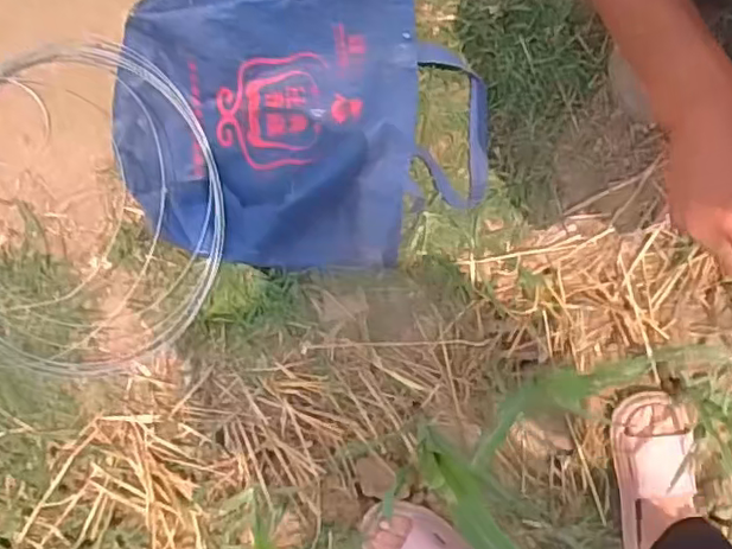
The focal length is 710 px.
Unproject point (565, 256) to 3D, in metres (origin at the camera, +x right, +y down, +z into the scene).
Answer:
(0.261, -0.023, 0.906)

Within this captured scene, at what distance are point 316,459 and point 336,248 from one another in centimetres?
29.1

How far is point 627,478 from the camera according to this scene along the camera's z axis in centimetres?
91.7

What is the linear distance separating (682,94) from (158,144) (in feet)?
1.939

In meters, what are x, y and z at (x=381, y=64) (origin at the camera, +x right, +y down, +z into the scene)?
(0.020, -0.249, 0.842)

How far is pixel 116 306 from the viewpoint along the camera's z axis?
0.940 m

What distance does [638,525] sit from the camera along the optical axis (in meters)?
0.918

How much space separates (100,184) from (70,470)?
1.268 ft

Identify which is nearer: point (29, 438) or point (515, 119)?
point (515, 119)

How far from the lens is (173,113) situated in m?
0.851

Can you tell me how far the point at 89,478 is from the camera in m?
0.989

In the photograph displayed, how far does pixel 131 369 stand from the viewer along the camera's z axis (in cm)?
96.4

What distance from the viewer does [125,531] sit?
1.003m

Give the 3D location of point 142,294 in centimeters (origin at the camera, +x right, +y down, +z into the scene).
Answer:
(-28.8, 2.6, 94.3)

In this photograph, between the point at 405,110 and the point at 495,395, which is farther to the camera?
the point at 495,395

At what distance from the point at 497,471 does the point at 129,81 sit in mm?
691

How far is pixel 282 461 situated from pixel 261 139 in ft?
1.404

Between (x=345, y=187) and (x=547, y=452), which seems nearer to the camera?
(x=345, y=187)

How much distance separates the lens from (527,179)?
89.2 cm

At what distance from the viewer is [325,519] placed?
37.77 inches

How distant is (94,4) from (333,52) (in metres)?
0.351
